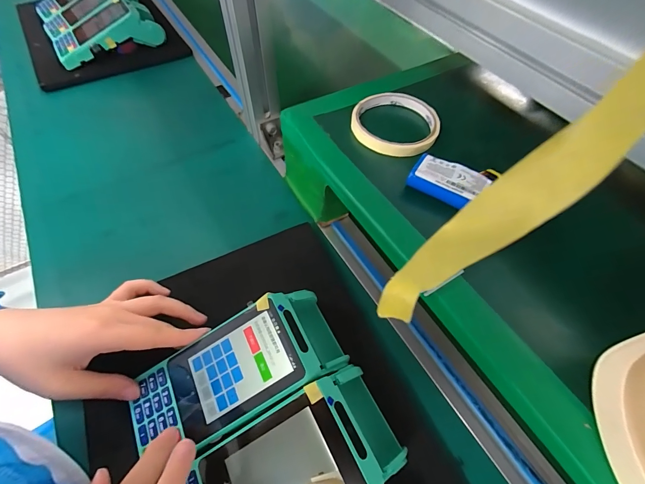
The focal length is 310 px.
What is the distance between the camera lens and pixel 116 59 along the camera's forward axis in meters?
0.54

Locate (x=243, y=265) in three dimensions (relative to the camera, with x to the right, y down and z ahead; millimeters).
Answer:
(-88, 26, 351)

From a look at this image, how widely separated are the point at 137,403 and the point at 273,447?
0.12 metres

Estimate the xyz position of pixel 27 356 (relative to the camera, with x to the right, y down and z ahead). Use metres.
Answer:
(-0.204, 0.079, 0.218)

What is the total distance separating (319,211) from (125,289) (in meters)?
0.21

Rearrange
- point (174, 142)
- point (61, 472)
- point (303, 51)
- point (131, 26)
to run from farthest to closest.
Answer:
point (303, 51) > point (131, 26) > point (174, 142) > point (61, 472)

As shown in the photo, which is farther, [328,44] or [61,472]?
[328,44]

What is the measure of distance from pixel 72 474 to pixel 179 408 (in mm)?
70

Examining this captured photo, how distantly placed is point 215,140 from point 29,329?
1.055ft

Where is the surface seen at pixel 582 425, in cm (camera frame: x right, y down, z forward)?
(15.3, 10.8, 18.5)

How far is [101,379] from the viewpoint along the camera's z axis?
0.782ft

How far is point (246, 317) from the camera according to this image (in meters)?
0.26

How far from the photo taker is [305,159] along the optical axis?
328mm

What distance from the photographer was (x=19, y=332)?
0.744ft

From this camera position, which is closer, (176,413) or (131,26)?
(176,413)

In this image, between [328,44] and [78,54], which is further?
[328,44]

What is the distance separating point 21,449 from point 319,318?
0.21 m

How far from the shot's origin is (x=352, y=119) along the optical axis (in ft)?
1.05

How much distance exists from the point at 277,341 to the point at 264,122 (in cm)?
30.7

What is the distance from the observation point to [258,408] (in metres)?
0.23

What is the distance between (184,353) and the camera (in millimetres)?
259

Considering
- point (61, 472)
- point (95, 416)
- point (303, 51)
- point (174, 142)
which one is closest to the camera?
point (61, 472)

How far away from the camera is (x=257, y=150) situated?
17.66 inches
